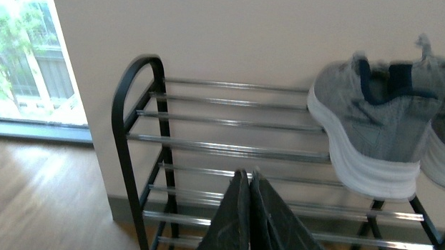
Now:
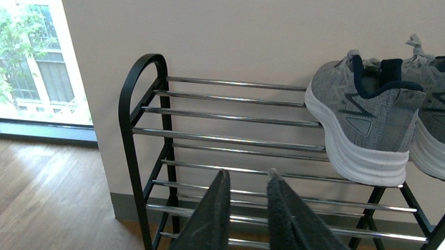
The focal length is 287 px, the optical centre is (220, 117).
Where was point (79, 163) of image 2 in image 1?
[77, 163]
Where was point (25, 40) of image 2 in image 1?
[24, 36]
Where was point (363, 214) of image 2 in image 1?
[366, 220]
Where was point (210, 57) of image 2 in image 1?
[209, 57]
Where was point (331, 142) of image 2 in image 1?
[336, 150]
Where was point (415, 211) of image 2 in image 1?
[422, 218]
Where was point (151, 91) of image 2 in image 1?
[146, 93]
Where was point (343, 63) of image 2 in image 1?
[349, 67]
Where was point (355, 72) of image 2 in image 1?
[362, 77]
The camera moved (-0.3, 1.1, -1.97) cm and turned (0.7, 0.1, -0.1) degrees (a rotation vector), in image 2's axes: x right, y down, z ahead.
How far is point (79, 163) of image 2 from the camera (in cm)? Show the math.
Match in image 1: (77, 163)
Lens distortion: small
With the camera's turn undone = (77, 163) rotated by (-0.7, -0.1, 0.1) degrees = (76, 166)
Shift in x = 76 − 79 = -3 px, too small to triangulate
Depth by eye ≈ 109.3 cm
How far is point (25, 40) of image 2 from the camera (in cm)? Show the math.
Match in image 1: (24, 36)
Lens distortion: small
With the camera's turn undone = (24, 36) rotated by (-0.7, -0.1, 0.1) degrees = (24, 39)
Shift in x = 24 − 25 = -1 px, too small to triangulate
Depth by eye ≈ 119.5 cm
